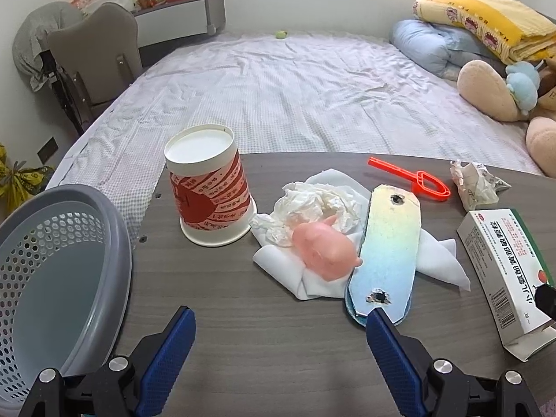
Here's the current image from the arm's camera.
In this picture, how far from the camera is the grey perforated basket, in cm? about 31.7 centimetres
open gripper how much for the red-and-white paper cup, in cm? about 5.7 centimetres
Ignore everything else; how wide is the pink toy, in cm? about 3.5 centimetres
